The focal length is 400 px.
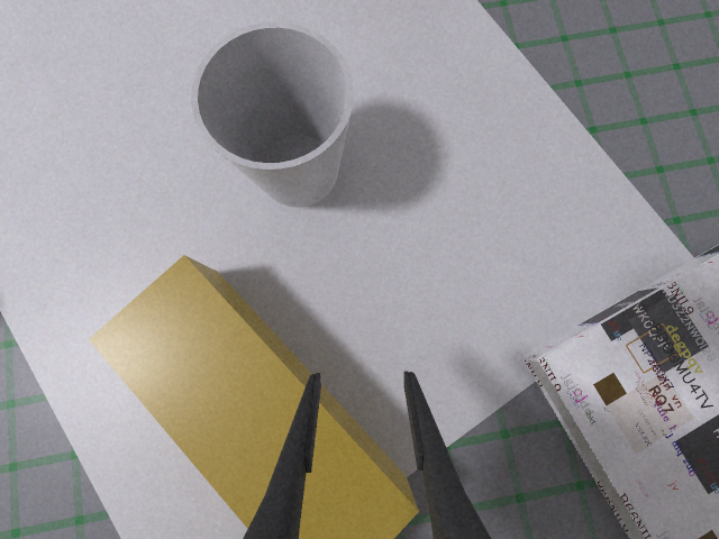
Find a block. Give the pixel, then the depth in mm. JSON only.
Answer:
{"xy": [247, 405], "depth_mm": 188}

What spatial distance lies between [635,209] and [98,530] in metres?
0.372

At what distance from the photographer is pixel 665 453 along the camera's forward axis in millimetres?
211

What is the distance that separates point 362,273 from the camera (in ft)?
0.815

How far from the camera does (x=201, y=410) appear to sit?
0.187 m

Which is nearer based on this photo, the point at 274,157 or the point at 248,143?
the point at 248,143

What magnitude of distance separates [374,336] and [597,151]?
189 mm

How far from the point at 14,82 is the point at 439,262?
30.6 cm

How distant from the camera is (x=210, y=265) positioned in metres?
0.249

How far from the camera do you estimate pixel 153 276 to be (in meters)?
0.247

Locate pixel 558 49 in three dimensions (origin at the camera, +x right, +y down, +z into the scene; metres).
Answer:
(0.138, -0.152, 0.280)

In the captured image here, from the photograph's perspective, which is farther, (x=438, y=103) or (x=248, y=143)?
(x=438, y=103)

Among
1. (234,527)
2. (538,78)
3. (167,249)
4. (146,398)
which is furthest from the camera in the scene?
(538,78)

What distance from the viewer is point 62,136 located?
0.863ft

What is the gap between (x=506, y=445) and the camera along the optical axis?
9.22 inches

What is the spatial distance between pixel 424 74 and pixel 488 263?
13.5 centimetres

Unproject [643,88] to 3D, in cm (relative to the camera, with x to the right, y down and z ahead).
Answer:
(19.3, -12.4, 27.5)

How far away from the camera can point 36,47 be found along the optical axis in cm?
27.4
